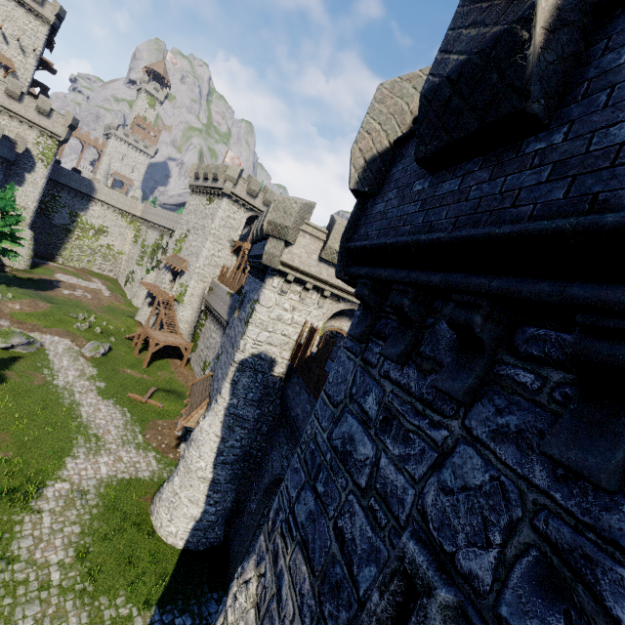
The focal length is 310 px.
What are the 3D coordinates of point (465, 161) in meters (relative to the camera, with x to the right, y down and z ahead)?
(1.50, -1.48, 3.07)

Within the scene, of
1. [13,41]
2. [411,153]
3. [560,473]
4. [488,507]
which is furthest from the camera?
[13,41]

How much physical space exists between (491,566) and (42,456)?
22.1m

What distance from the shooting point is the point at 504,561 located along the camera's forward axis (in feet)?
6.51

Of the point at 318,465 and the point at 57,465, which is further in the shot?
the point at 57,465

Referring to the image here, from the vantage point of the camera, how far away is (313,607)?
3.45 meters

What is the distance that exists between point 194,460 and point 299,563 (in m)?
12.9

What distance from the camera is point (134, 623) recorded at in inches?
446

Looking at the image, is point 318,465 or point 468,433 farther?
point 318,465

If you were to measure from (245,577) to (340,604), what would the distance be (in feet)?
8.58

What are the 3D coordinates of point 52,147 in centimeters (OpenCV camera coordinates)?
(-3703, -2342, 4447)

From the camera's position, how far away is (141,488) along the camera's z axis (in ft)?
56.4

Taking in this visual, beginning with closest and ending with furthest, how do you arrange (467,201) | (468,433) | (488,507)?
(488,507) < (468,433) < (467,201)

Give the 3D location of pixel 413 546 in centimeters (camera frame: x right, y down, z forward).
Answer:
(81, 187, 249)

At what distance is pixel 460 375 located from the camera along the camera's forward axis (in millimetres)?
2619

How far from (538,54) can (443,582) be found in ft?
12.3

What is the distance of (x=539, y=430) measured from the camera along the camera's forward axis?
2.07m

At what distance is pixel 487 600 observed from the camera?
1989 millimetres

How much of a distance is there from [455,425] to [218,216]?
38.2 metres

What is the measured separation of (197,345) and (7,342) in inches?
639

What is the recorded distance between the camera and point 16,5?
44.8 metres

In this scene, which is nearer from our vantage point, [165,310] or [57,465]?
[57,465]

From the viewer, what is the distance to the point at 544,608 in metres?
1.73
